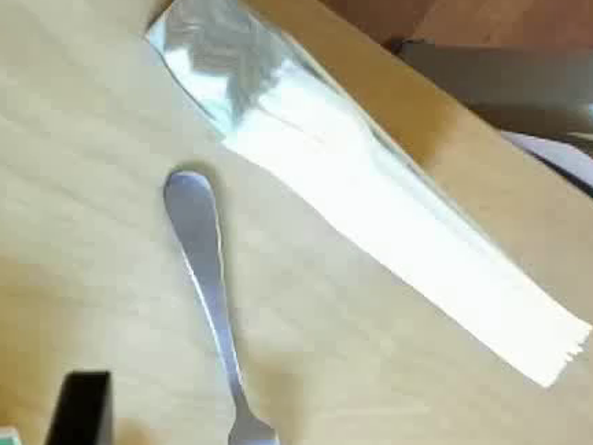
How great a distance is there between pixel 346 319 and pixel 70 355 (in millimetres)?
148

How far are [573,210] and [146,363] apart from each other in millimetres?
241

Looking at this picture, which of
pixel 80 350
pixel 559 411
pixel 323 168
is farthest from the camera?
pixel 559 411

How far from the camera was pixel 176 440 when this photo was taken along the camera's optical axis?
53.8 cm

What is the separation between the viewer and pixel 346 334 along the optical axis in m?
0.55

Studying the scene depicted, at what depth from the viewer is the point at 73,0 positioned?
1.470 ft

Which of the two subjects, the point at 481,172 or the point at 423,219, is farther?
the point at 481,172

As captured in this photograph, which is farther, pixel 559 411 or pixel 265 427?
pixel 559 411

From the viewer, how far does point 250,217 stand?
0.51m

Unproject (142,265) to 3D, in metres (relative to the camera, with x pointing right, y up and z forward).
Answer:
(-0.078, -0.022, 0.498)

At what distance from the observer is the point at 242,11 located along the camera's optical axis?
395mm

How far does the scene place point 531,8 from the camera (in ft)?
4.35

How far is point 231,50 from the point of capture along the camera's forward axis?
1.186 feet

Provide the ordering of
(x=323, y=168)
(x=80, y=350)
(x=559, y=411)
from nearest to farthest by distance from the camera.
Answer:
(x=323, y=168) → (x=80, y=350) → (x=559, y=411)

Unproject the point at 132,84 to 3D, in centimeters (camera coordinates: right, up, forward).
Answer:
(-7.7, 6.4, 46.8)

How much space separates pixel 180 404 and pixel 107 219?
11.3cm

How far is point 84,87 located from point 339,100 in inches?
6.96

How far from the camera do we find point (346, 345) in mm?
548

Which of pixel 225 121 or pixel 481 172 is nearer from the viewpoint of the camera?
pixel 225 121

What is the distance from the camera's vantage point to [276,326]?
531 mm

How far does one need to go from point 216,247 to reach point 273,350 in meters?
0.07

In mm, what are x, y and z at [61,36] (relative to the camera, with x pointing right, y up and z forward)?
(-107, 84, 452)

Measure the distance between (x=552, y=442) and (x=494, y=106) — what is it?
0.21 meters
